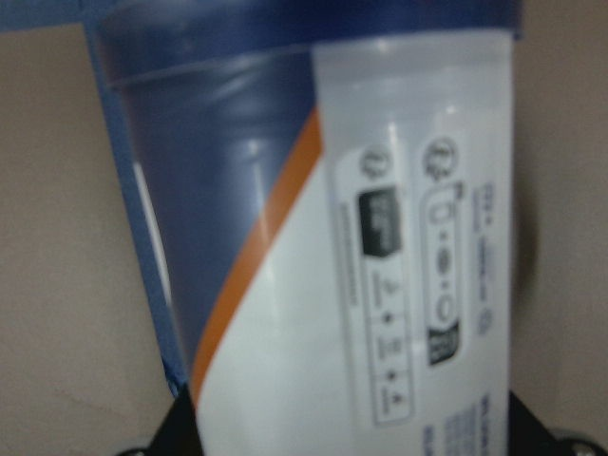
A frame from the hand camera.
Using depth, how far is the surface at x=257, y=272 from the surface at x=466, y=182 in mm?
33

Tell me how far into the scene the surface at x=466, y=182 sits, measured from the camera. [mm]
64

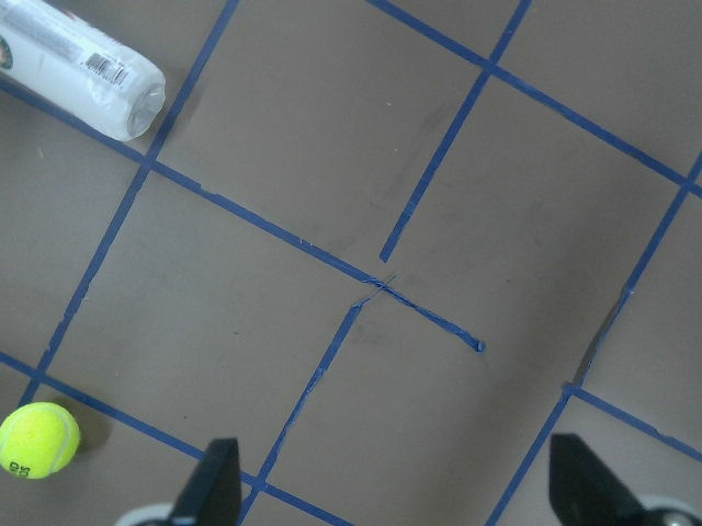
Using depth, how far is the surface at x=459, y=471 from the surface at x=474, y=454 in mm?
24

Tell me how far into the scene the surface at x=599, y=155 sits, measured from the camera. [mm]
503

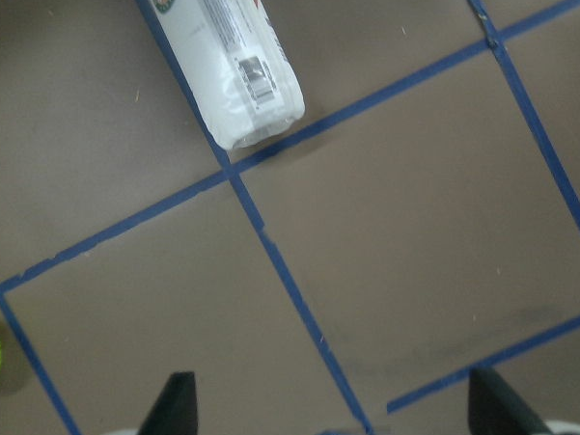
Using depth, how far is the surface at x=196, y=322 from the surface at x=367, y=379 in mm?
153

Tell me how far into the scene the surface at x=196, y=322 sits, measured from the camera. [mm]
384

